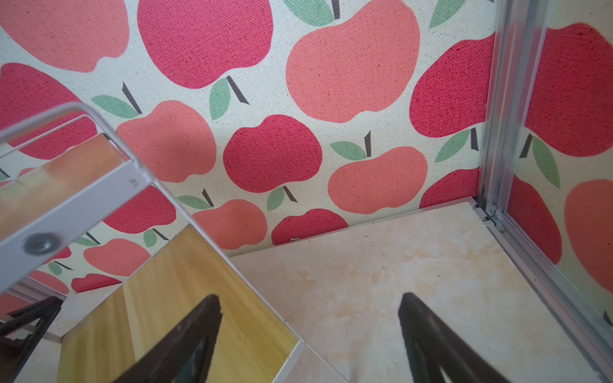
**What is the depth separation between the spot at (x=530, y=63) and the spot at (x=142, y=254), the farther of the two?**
About 29.3 cm.

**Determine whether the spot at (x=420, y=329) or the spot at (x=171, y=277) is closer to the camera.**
The spot at (x=420, y=329).

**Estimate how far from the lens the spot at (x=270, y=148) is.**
About 38.6 cm.

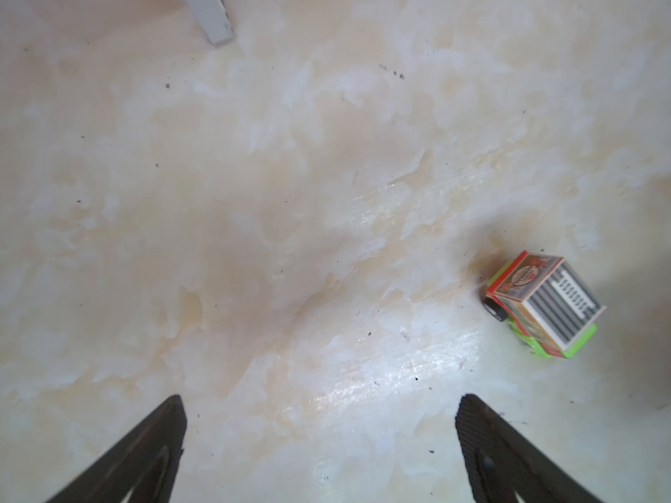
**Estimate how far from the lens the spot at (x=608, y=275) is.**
About 16.5 cm.

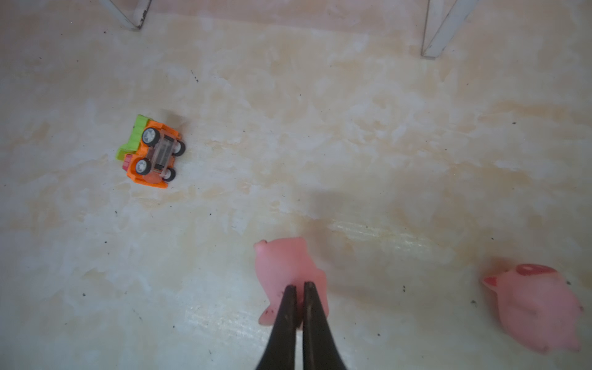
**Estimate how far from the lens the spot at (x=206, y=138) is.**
About 18.2 cm.

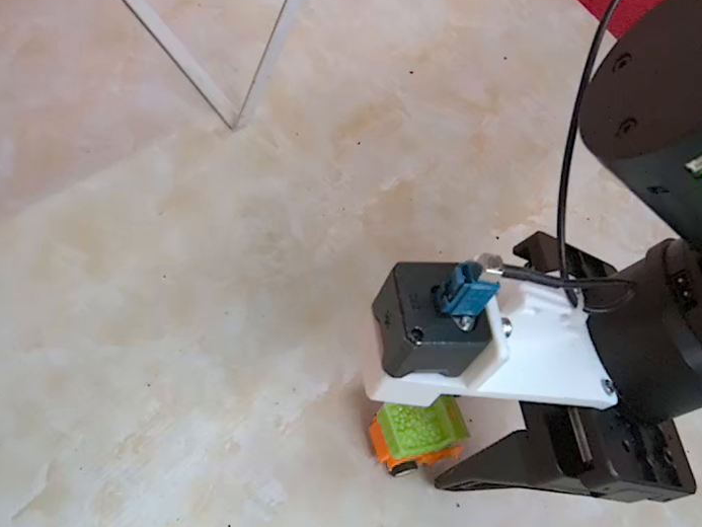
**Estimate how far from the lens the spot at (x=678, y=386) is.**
About 26.4 cm.

